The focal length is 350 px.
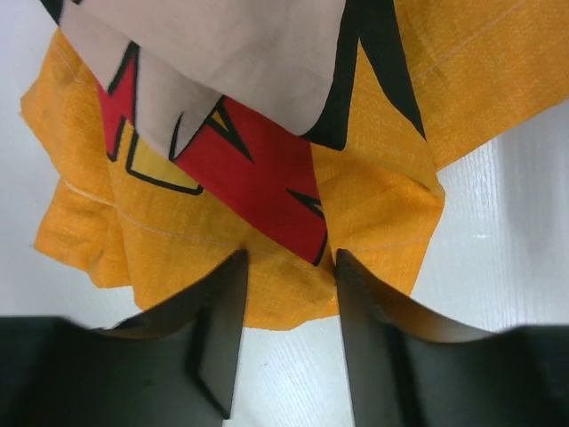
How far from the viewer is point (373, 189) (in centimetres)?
17.6

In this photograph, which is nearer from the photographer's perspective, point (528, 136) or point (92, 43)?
point (92, 43)

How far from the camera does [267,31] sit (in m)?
0.091

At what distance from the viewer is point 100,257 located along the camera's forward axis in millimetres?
183

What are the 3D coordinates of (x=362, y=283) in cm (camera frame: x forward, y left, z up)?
(10.2, -2.1, -2.0)

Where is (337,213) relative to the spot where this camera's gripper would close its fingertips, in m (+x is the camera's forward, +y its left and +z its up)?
(0.026, -0.023, 0.020)

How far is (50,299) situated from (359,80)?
0.272m

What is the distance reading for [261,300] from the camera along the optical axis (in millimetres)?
158

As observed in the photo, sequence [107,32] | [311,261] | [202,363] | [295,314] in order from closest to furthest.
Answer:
[202,363]
[107,32]
[311,261]
[295,314]

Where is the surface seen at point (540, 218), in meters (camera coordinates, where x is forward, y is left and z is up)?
(0.184, -0.135, -0.002)

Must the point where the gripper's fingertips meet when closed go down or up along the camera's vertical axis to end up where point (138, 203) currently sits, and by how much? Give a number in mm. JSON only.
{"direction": "up", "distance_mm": 23}

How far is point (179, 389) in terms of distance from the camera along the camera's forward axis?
63mm

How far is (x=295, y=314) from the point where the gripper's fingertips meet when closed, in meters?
0.034

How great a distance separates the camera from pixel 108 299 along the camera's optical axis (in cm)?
24.9

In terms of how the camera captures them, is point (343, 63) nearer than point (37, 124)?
Yes

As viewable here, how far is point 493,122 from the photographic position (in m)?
0.155

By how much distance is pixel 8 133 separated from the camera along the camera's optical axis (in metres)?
0.205

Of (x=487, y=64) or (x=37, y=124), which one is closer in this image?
(x=487, y=64)

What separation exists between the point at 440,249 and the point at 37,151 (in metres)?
0.246

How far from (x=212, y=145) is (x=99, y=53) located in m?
0.041

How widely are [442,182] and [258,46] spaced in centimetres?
13.0

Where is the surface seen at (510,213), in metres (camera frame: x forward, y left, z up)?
(0.185, -0.119, 0.001)

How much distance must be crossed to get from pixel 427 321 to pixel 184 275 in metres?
0.104

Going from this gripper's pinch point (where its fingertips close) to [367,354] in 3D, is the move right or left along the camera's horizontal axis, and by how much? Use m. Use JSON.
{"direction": "right", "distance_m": 0.017}

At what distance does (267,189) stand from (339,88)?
0.131 ft

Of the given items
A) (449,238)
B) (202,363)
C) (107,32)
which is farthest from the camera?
(449,238)

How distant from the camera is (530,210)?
0.183 metres
